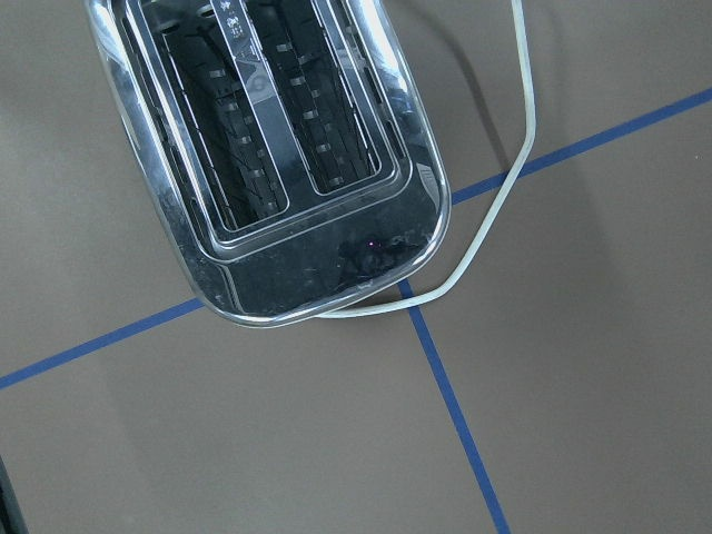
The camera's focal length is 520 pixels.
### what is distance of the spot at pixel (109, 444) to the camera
~46.6 centimeters

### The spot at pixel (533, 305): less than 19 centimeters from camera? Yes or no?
No

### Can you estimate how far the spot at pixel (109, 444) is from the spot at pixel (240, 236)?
~30.7 centimeters

